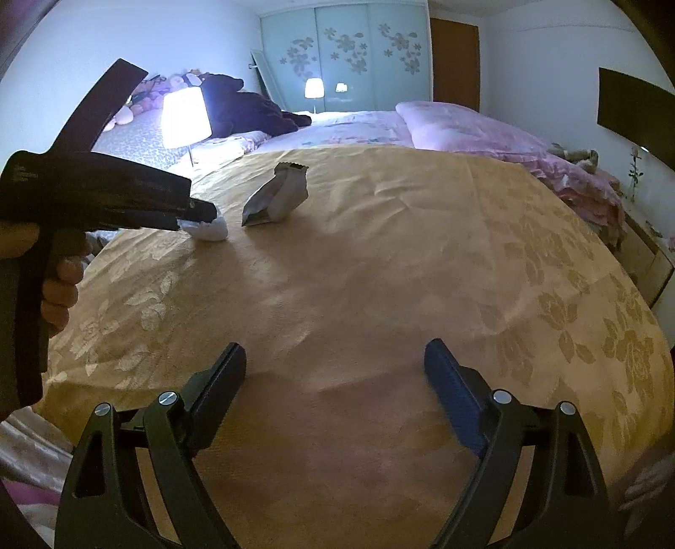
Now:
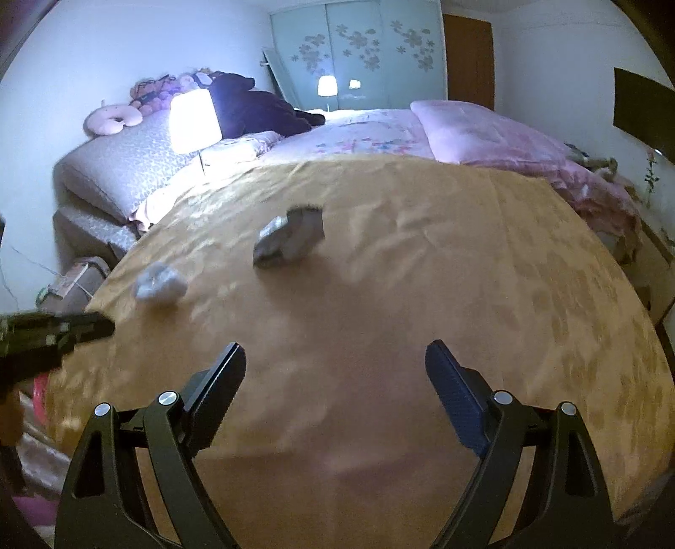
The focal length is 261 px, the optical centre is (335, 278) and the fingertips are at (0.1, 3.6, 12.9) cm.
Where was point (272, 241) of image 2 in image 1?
[260, 200]
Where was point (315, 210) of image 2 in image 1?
[299, 168]
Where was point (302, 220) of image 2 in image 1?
[287, 177]
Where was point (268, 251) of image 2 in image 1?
[255, 210]
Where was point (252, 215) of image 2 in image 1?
[241, 190]
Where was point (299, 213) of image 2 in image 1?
[284, 170]
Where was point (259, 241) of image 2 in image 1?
[248, 202]
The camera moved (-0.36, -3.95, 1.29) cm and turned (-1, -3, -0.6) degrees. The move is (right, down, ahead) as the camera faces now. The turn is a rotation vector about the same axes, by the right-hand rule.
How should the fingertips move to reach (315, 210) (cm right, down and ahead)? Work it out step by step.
Match in image 1: (299, 168)
Lens distortion: too large to triangulate
Depth ≈ 16.6 cm
Right of the camera = (x − centre x) × depth / focal length = (315 − 335) × 16.6 / 261 = -1.3 cm
Down from the camera = (y − centre y) × depth / focal length = (210 − 278) × 16.6 / 261 = -4.3 cm
Offset = (right, down, depth) − fingertips = (-1.3, -4.3, 16.6) − (0.1, 3.6, 12.9) = (-1.4, -7.9, 3.7) cm
Between the fingers? no
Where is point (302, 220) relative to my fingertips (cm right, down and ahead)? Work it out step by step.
Match in image 1: (287, 177)
Lens distortion: too large to triangulate
Depth ≈ 16.6 cm
Right of the camera = (x − centre x) × depth / focal length = (302 − 335) × 16.6 / 261 = -2.1 cm
Down from the camera = (y − centre y) × depth / focal length = (220 − 278) × 16.6 / 261 = -3.7 cm
Offset = (right, down, depth) − fingertips = (-2.1, -3.7, 16.6) − (0.1, 3.6, 12.9) = (-2.2, -7.3, 3.7) cm
Between the fingers? no
